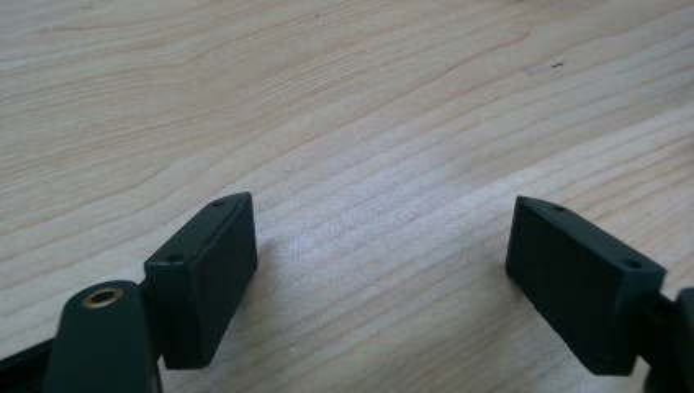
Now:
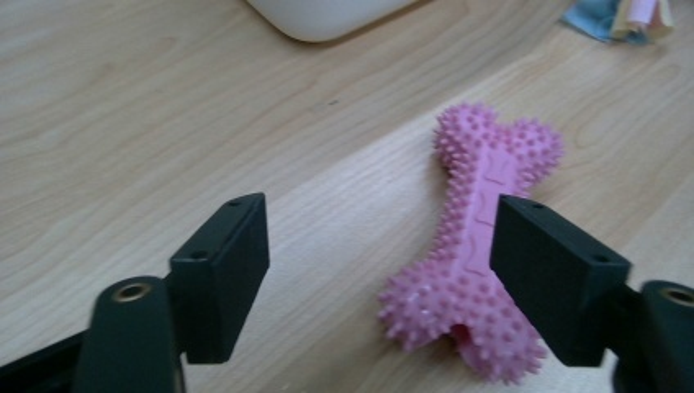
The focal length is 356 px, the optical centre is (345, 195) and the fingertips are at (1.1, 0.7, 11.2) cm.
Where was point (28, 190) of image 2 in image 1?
[147, 111]
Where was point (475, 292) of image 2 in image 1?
out of view
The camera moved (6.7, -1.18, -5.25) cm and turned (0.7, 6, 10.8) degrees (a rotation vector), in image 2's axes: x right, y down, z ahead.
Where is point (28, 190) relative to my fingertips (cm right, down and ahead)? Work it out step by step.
Same point in image 1: (147, 111)
Lens distortion: small
With the camera's turn undone = (147, 111) rotated by (-0.7, -6, -10.8) degrees = (83, 155)
Disparity in x = 83 - 28 = 55 px
Pixels from centre = 83 - 345 = -262 px
Depth = (focal length * move right - pixels from centre * move ahead) / disparity = (356 * 6.7 - (-262) * (-5.25)) / 55 = (2385.2 - 1375.5) / 55 = 1009.7 / 55 = 18.4 cm
Right of the camera ≈ -16.6 cm
Down from the camera ≈ -0.3 cm
From the fingertips = (right, down, depth) - fingertips = (-16.6, -0.3, 18.4) - (1.1, 0.7, 11.2) = (-17.7, -1.0, 7.2) cm
Between the fingers? no
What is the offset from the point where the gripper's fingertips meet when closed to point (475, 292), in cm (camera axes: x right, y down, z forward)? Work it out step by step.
Same point in image 1: out of view, so can't triangulate
Estimated depth ≈ 12.3 cm
Right of the camera = (x - centre x) * depth / focal length = (475 - 345) * 12.3 / 356 = 4.5 cm
Down from the camera = (y - centre y) * depth / focal length = (292 - 195) * 12.3 / 356 = 3.4 cm
From the fingertips = (right, down, depth) - fingertips = (4.5, 3.4, 12.3) - (1.1, 0.7, 11.2) = (3.4, 2.7, 1.1) cm
Between the fingers? no
